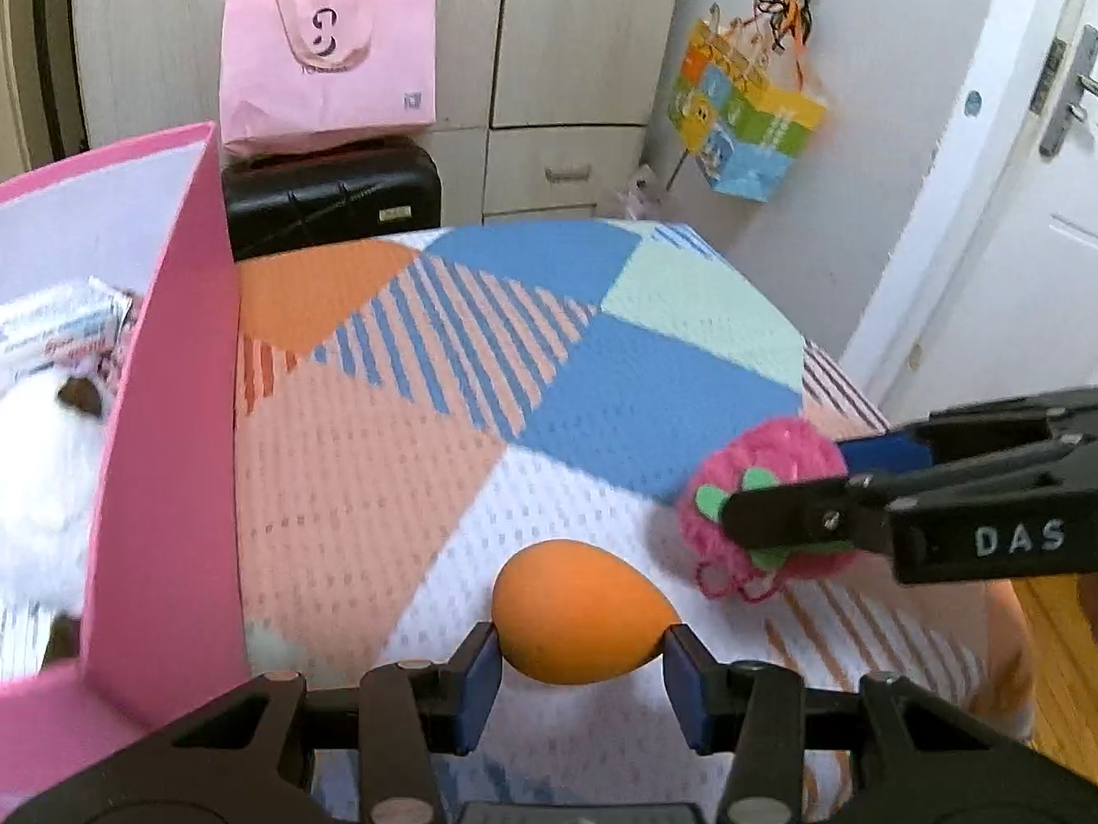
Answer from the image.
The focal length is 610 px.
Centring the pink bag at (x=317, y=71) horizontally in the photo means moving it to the right.
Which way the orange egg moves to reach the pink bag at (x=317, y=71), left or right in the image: left.
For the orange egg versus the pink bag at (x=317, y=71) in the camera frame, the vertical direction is down.
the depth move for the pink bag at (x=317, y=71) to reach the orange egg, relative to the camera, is closer
